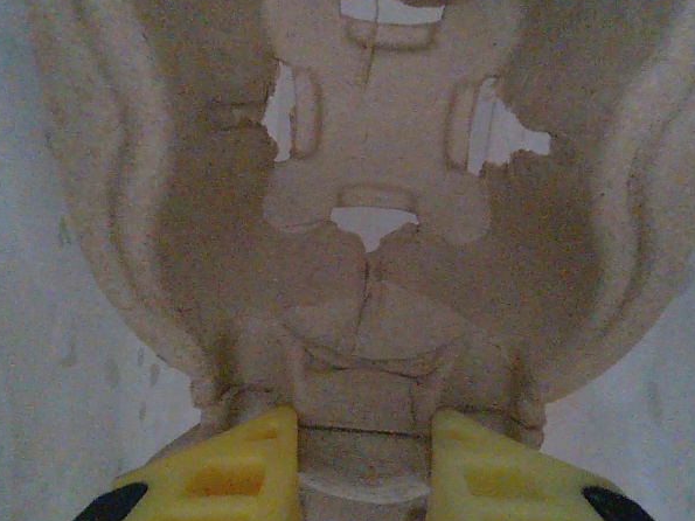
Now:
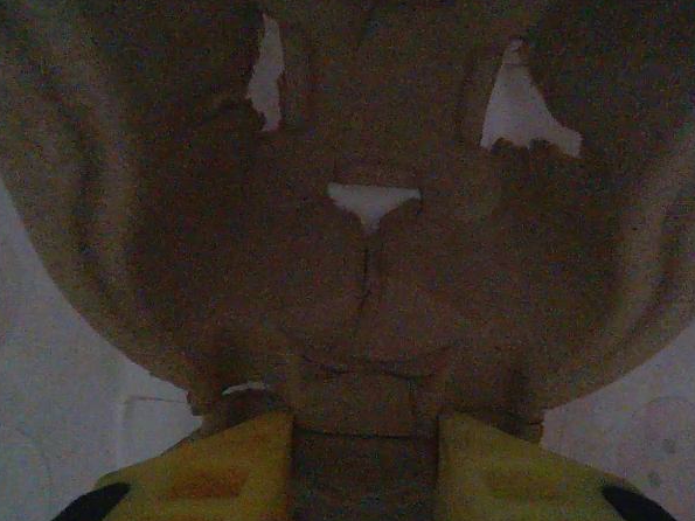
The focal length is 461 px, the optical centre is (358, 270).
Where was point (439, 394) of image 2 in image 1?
moved
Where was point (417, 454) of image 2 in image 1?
moved
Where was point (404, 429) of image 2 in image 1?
moved
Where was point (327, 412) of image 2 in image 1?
moved
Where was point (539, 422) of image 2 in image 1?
on the gripper
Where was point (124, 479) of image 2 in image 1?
on the gripper
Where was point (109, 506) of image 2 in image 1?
on the gripper
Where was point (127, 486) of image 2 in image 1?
on the gripper
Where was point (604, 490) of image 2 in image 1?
on the gripper
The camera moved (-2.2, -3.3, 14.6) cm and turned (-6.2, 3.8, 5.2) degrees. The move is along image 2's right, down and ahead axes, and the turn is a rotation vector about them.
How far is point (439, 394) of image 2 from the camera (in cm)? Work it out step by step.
Same point in image 1: it moved, so can't triangulate
Depth by eye: about 9.3 cm
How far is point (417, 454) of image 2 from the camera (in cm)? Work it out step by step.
Same point in image 1: it moved, so can't triangulate
Depth by eye: about 9.1 cm
